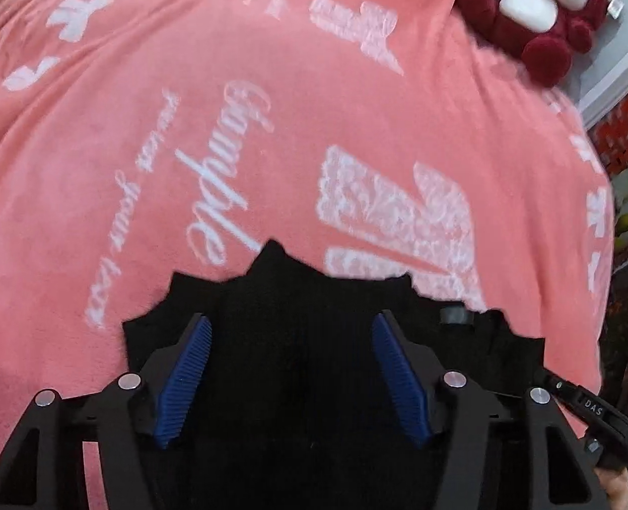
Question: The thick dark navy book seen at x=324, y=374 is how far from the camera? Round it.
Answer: I'd need a view that shows the thick dark navy book, and this one doesn't.

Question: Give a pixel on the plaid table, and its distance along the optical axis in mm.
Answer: I don't see the plaid table anywhere in the frame.

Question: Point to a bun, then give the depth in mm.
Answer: There isn't a bun in this view.

Question: Do you have the pink blanket in sight? Yes or no?
Answer: Yes

Question: Locate a black garment with one point.
Answer: x=317, y=355

